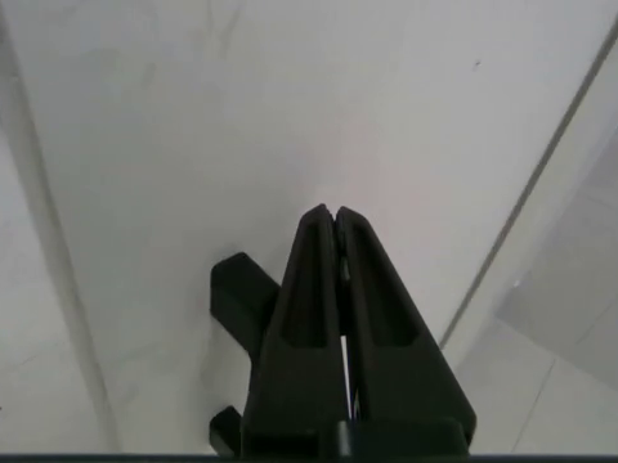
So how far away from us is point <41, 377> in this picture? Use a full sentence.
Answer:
From where the picture was taken, point <41, 377> is about 770 mm away.
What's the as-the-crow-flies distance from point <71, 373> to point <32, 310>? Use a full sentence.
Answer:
The straight-line distance between point <71, 373> and point <32, 310> is 202 mm.
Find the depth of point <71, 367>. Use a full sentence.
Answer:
From where the picture was taken, point <71, 367> is about 794 mm away.
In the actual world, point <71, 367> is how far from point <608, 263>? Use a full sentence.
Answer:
The direct distance between point <71, 367> and point <608, 263> works out to 1105 mm.
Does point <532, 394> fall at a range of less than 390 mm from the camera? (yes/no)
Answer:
no
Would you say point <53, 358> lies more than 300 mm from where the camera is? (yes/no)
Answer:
yes
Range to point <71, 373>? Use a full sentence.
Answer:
The estimated depth of point <71, 373> from the camera is 783 mm.
